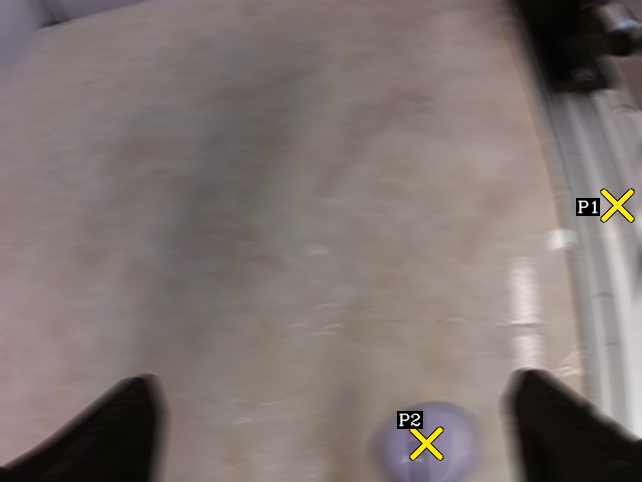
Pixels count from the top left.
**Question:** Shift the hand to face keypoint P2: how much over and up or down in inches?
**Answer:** 1.9 right, 4.2 down

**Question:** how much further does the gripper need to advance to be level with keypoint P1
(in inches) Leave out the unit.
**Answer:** 6.5

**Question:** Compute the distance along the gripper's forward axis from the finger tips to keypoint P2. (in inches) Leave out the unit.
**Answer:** 1.9

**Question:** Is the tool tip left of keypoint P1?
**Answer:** yes

